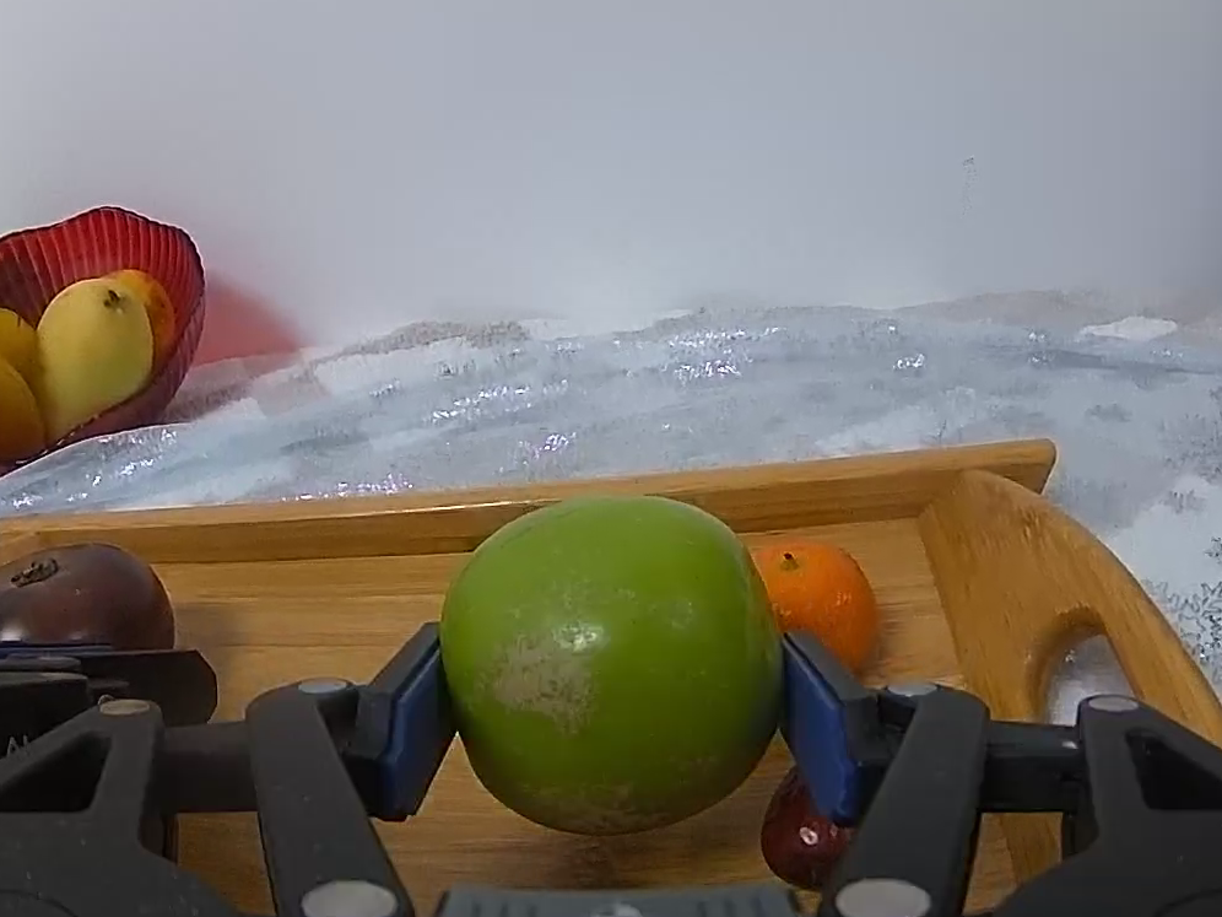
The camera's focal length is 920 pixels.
Q: For the tangerine at (817, 589) and the green apple at (606, 634), whose distance to the camera is larger?
A: I'd go with the tangerine.
Q: What's the depth of the wooden tray at (988, 583) in this frame?
A: Close to 208 millimeters.
Q: What's the green apple at (606, 634)'s width?
A: Best guess: 46 millimeters.
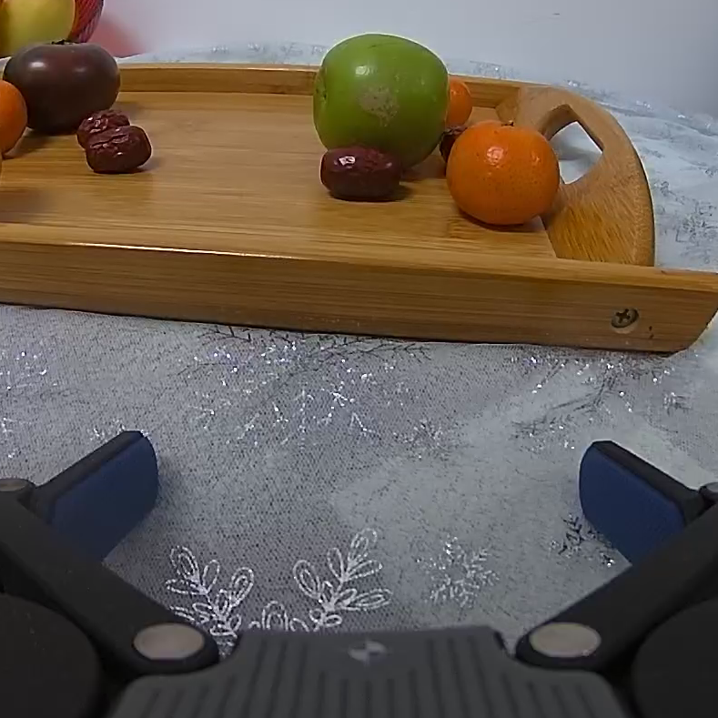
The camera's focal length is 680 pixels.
Q: For the wooden tray at (480, 284) and the dark red date at (122, 148), whose distance to the camera is larger?
A: I'd go with the dark red date.
Q: What's the depth of the green apple at (379, 91) in this frame?
A: Close to 253 millimeters.
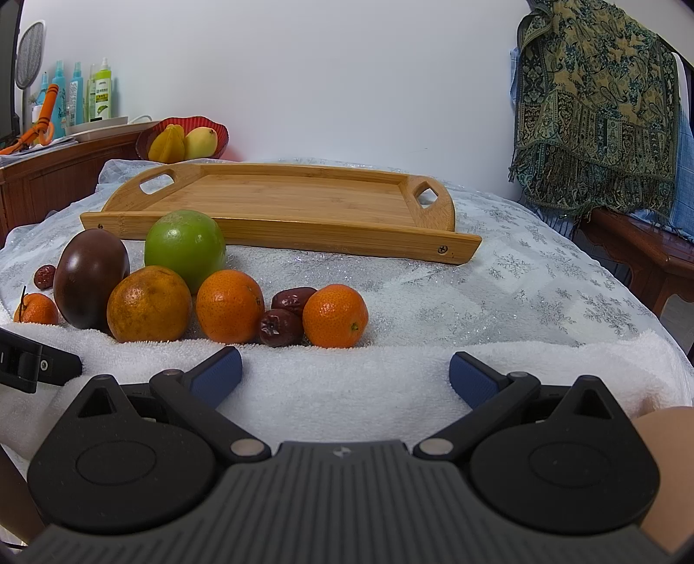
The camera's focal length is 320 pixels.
Q: For the small orange at (336, 314) and the red bowl at (145, 142), whose distance to the camera is larger?
A: I'd go with the red bowl.
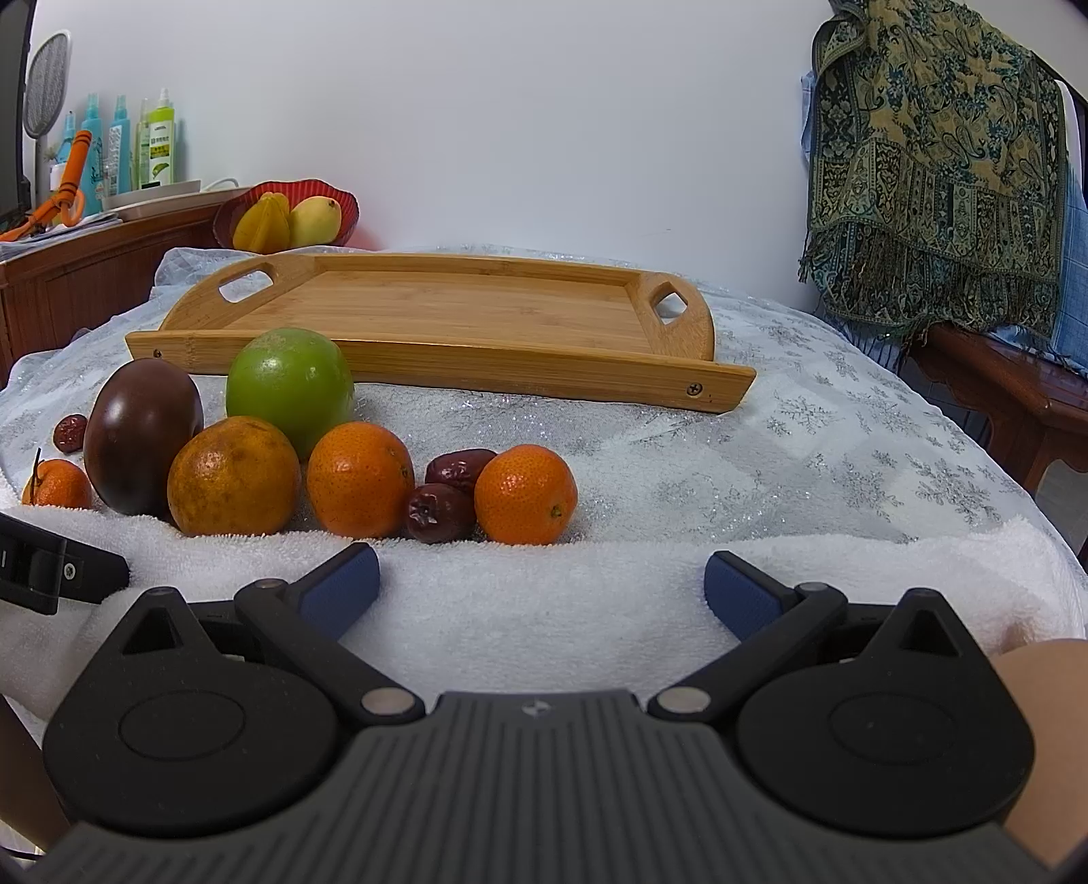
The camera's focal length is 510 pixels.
Q: For the small orange at (527, 492) and the red bowl at (247, 198), whose distance to the camera is larger?
A: I'd go with the red bowl.
